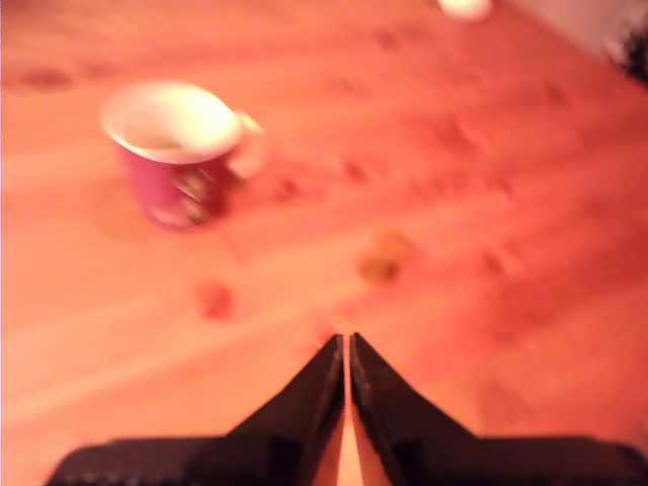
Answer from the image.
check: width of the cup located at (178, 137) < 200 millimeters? Yes.
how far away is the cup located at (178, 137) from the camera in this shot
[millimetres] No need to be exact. The z-distance from the camera to the cup located at (178, 137) is 369 millimeters.
